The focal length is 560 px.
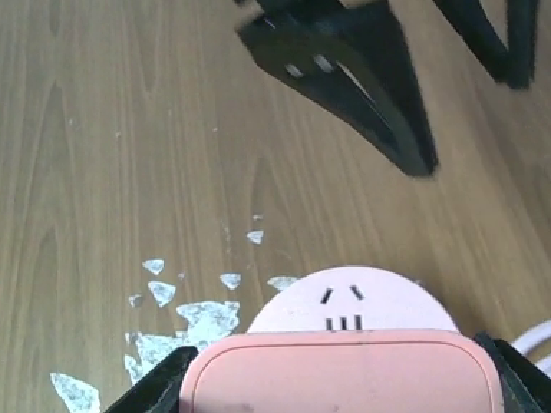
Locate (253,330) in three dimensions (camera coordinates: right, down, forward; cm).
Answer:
(-0.9, 5.5, 25.4)

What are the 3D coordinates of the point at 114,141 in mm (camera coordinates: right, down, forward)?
(-103, -43, 376)

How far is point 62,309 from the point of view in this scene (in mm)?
323

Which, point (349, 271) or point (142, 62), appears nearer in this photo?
point (349, 271)

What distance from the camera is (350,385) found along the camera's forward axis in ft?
0.244

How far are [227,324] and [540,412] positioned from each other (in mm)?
237

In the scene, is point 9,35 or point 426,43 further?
point 9,35

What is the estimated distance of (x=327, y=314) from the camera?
0.814 ft

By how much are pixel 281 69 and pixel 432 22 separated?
193 millimetres

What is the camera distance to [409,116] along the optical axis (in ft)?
0.609

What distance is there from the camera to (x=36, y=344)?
0.316 metres

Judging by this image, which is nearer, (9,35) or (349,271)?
(349,271)

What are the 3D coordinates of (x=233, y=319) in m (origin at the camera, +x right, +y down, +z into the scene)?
(-0.021, 0.057, 0.292)

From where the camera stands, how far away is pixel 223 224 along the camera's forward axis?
322 mm

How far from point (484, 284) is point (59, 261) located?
0.777 ft

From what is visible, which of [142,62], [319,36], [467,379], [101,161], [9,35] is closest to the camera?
[467,379]

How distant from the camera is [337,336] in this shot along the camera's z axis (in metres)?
0.076

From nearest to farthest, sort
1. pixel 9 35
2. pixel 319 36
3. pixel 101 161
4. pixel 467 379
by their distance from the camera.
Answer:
pixel 467 379 < pixel 319 36 < pixel 101 161 < pixel 9 35

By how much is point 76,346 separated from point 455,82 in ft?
0.847

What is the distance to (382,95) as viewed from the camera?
17.9 cm

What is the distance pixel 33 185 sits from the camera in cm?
37.5

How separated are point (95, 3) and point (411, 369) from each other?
454mm

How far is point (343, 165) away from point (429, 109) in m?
0.061
